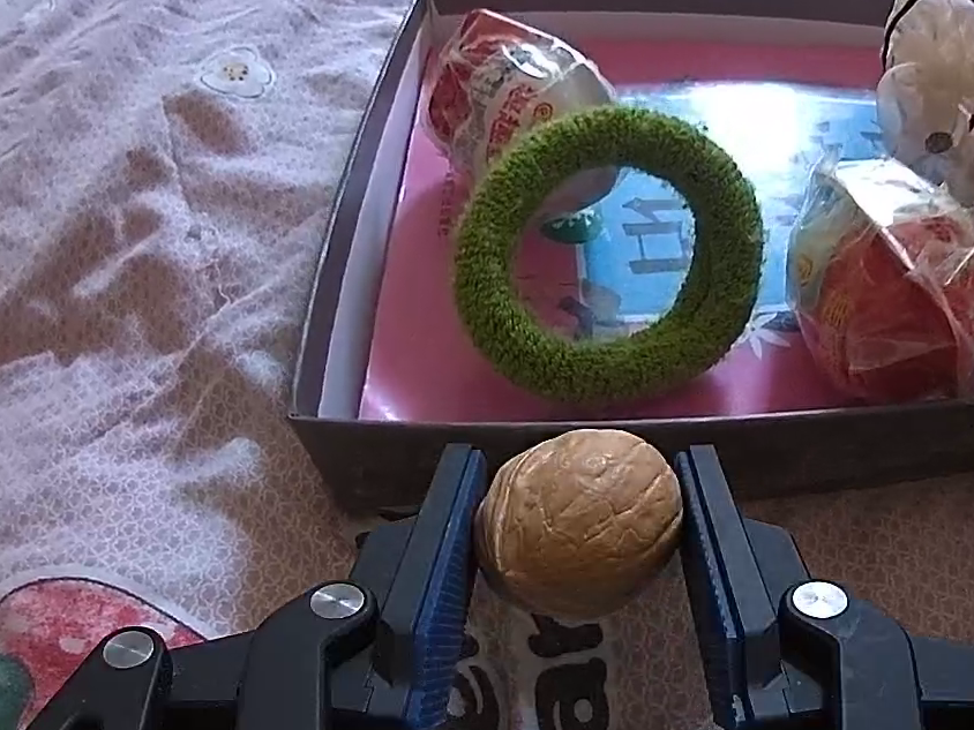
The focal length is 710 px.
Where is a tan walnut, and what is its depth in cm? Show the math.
Pixel: (578, 520)
Edges: (515, 455), (641, 586)
Size in the image = sqrt((641 - 515)^2 + (586 - 455)^2) = 182 px
True size: about 2.7 cm
Distance from the camera = focal length * true size / size in the image = 710 * 2.7 / 182 = 10.5 cm
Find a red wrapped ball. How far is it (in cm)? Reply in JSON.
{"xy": [899, 287], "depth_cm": 13.9}
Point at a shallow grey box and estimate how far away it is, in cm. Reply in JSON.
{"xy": [830, 437], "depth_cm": 14.3}
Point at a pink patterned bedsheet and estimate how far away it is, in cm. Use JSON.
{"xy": [22, 207], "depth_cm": 21.0}
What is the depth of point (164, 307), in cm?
19.5
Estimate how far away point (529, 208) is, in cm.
17.0
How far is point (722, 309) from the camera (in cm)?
16.9
